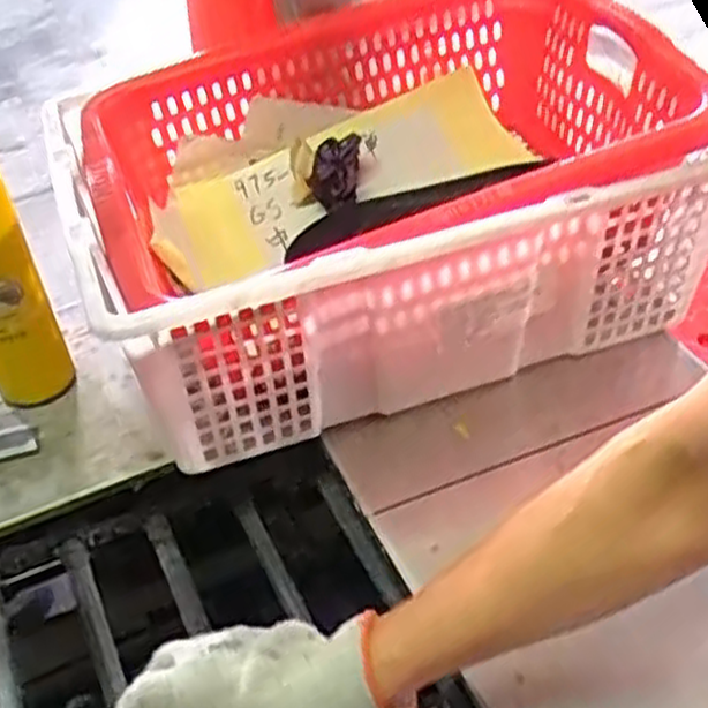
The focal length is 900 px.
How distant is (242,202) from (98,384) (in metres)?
0.22

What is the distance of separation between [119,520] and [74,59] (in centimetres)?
222.3

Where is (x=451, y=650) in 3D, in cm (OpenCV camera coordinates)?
(5.0, 15.2, 46.6)

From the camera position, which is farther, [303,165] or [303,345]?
[303,165]

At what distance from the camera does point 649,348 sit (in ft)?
2.43

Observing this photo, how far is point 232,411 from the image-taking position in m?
0.63

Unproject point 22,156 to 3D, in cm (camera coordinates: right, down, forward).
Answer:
(-78.6, -46.9, 212.7)

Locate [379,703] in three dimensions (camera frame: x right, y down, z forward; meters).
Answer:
(0.013, 0.177, 0.460)

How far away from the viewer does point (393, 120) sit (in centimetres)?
84.8

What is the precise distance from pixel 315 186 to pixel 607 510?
0.43 metres

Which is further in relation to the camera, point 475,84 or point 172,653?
point 475,84

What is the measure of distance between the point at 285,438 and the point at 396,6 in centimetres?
41.4

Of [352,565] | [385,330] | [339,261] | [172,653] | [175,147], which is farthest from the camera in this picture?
[352,565]

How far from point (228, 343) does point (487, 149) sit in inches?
16.31

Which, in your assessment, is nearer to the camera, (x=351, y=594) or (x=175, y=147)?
(x=175, y=147)

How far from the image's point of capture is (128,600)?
0.82m

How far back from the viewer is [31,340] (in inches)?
27.27

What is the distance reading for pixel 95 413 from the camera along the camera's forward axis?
2.355 ft

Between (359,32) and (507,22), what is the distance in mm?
140

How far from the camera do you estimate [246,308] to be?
56.4 cm

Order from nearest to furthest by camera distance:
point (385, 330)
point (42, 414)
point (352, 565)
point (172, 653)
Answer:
1. point (172, 653)
2. point (385, 330)
3. point (42, 414)
4. point (352, 565)

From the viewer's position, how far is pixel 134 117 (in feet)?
2.48

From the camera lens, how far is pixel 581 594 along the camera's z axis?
459 mm
